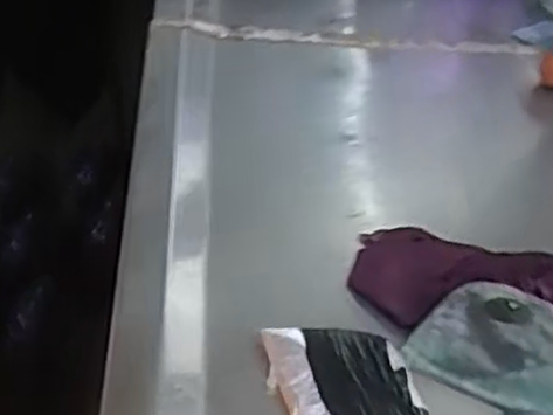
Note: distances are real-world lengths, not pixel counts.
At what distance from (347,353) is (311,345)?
0.02 m

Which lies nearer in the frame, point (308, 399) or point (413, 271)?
point (308, 399)

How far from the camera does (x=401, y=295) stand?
17.74 inches

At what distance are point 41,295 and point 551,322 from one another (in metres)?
0.69

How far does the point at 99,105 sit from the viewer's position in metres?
1.42

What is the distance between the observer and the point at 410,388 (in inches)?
15.37

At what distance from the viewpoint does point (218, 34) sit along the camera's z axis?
2.025ft

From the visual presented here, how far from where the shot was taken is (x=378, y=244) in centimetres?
46.2

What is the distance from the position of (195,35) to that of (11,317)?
479mm

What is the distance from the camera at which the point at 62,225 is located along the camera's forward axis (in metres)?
1.08

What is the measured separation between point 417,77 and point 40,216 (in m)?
0.59

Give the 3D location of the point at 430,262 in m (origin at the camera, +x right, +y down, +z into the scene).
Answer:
(0.084, 0.030, 0.456)

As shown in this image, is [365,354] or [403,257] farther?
[403,257]

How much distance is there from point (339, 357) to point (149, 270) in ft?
1.45

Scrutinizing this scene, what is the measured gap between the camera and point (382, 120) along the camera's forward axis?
0.68 m

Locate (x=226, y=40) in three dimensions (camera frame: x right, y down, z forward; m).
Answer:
(-0.036, -0.121, 0.617)

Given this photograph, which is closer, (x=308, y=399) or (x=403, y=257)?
(x=308, y=399)

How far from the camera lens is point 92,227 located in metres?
1.07

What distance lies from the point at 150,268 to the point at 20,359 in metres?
0.23

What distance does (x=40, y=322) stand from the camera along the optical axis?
0.96 m

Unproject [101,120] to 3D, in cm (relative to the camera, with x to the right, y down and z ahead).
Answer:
(-29.3, -14.5, 144.3)
